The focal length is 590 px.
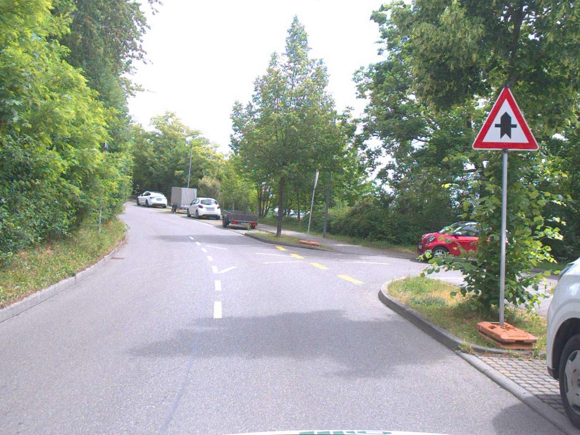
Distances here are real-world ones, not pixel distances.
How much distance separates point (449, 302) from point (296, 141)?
16606 millimetres

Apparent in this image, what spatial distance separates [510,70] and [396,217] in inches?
713

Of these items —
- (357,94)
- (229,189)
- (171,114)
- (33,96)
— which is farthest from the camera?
(171,114)

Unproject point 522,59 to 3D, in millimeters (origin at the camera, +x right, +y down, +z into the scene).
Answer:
(3351, -2177, 8301)

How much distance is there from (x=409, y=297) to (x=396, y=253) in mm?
12852

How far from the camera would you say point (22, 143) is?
26.8 feet

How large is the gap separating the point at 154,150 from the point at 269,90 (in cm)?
4344

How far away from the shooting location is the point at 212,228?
110 feet

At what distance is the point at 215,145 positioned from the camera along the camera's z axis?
62252 mm

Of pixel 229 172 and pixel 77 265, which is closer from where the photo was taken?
pixel 77 265

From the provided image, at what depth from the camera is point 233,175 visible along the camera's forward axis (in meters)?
52.2

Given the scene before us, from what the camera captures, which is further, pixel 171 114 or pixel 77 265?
pixel 171 114

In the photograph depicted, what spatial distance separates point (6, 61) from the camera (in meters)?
7.29

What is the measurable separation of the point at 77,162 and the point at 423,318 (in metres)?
7.82

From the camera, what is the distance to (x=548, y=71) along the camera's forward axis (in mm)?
8907

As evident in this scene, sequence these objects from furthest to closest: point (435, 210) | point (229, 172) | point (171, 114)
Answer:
point (171, 114) → point (229, 172) → point (435, 210)

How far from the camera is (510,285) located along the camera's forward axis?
763 centimetres

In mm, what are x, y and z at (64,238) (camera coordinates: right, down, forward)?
(-5344, 473, 14140)

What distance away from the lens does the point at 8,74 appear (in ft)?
22.6

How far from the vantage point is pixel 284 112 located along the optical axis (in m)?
27.1

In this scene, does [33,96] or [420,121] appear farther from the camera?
[420,121]

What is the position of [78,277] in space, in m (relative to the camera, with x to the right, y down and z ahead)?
(-4.17, 1.13, 11.76)

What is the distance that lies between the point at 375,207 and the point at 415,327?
1855 centimetres
